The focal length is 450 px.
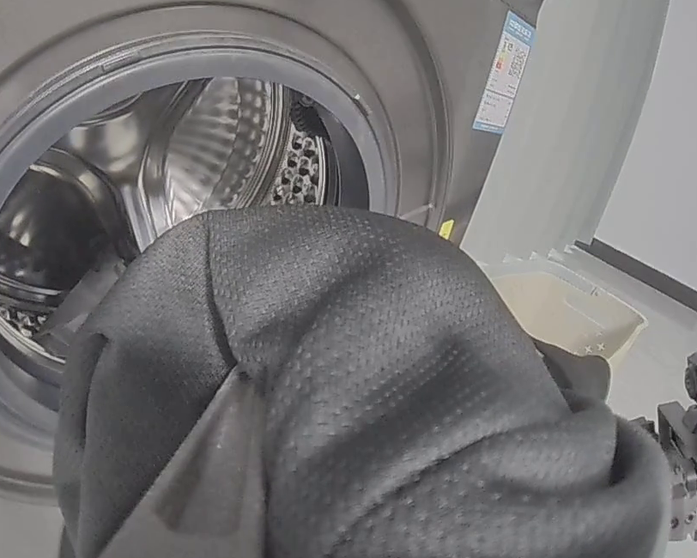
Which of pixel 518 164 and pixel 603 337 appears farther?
pixel 518 164

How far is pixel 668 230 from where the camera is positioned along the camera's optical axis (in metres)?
2.06

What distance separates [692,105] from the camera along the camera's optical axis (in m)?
1.82

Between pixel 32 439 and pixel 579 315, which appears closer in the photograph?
pixel 32 439

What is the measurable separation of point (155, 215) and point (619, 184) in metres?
2.39

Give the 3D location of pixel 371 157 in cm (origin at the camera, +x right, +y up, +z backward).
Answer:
(1.8, 8.7, -31.8)

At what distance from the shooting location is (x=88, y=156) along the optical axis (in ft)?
1.45

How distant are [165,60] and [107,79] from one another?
3.0cm

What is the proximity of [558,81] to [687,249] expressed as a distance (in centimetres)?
128.1

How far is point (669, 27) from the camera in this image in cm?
179.0

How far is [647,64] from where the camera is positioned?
1.87 metres

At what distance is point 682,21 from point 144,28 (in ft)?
8.60

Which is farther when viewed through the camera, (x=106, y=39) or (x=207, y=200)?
(x=207, y=200)

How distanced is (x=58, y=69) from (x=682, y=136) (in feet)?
8.40

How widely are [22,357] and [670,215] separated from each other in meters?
2.57

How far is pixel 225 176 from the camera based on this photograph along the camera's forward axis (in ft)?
1.97

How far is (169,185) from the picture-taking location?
21.34 inches

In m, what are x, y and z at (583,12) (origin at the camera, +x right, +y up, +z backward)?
(0.857, 0.851, -1.281)

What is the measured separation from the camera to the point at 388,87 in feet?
0.98

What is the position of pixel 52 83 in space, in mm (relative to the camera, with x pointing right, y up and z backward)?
(-134, 81, -159)

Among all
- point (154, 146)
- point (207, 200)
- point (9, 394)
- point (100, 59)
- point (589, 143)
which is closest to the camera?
point (100, 59)

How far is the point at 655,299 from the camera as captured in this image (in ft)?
6.79

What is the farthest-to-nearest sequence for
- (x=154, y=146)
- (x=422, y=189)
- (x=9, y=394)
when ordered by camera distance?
1. (x=154, y=146)
2. (x=422, y=189)
3. (x=9, y=394)
